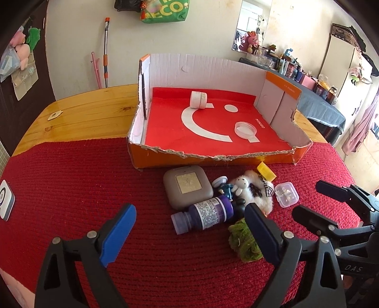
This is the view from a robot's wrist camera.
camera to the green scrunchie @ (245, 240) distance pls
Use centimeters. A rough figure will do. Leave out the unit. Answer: 11
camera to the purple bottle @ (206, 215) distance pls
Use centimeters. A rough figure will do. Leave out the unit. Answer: 12
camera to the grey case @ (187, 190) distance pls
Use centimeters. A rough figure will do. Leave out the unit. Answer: 15
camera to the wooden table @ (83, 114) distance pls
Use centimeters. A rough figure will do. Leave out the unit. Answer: 26
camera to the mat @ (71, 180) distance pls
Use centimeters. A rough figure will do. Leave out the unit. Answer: 15
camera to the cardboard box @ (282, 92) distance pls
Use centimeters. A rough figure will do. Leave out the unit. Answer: 23
